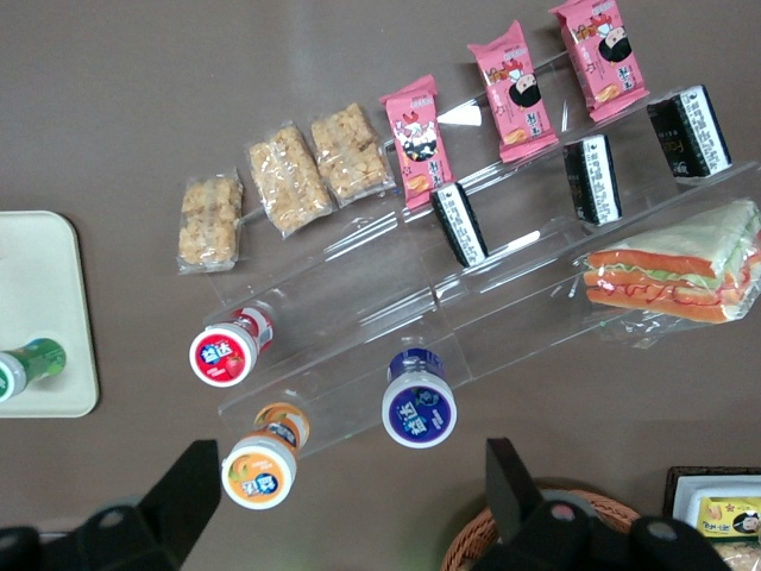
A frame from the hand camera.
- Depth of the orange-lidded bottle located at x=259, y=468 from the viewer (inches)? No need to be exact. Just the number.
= 14
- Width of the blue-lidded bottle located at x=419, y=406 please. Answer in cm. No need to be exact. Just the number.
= 5
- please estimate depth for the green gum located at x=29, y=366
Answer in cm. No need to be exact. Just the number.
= 53
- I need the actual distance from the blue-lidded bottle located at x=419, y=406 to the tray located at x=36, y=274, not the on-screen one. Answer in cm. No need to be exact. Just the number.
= 53
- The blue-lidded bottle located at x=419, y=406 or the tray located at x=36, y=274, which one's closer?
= blue-lidded bottle
